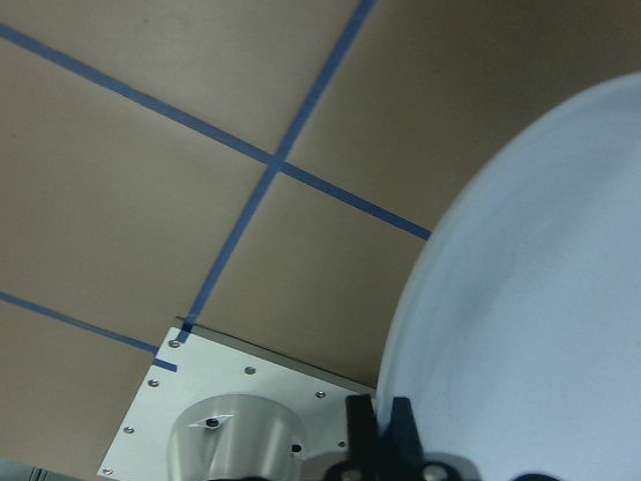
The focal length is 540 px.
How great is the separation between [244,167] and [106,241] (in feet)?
0.459

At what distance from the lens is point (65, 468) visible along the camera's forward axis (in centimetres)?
63.6

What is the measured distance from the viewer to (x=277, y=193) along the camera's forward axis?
1.463ft

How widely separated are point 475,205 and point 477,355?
61 mm

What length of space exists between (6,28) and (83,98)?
64mm

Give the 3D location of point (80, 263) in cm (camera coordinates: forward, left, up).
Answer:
(48.1, 21.0, -2.0)

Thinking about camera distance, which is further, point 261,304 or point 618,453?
point 261,304

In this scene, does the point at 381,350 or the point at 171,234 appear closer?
the point at 171,234

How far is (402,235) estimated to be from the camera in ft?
1.537

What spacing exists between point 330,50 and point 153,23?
0.405ft

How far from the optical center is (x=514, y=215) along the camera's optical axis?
17.7 cm

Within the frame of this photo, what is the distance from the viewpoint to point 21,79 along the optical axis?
39.6cm

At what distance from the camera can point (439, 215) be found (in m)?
0.464

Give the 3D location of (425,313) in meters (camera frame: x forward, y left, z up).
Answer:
(0.172, -0.034, -0.023)

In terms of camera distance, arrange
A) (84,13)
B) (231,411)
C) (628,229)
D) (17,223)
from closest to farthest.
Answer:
(628,229) < (84,13) < (17,223) < (231,411)

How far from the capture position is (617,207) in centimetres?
18.8

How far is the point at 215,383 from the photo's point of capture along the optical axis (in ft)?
1.689

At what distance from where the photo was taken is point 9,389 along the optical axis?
1.825ft

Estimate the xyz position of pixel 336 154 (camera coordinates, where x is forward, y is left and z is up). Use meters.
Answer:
(0.430, -0.013, 0.069)

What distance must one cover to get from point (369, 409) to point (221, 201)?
32.3 cm

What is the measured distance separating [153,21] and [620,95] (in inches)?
12.37

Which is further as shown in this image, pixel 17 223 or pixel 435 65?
pixel 17 223

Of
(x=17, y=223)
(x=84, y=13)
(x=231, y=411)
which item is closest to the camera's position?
(x=84, y=13)
